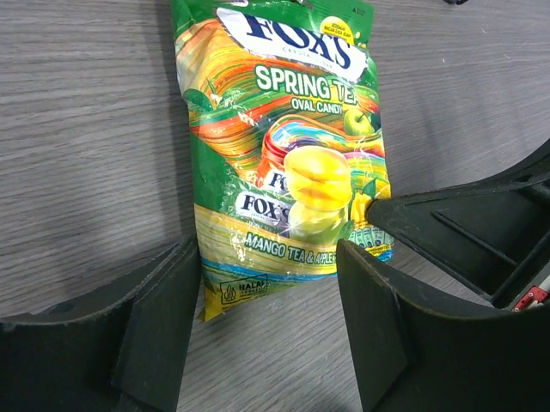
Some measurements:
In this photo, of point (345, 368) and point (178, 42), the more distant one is point (345, 368).
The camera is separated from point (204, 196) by 14.0 cm.
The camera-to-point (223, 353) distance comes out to 15.5 cm.
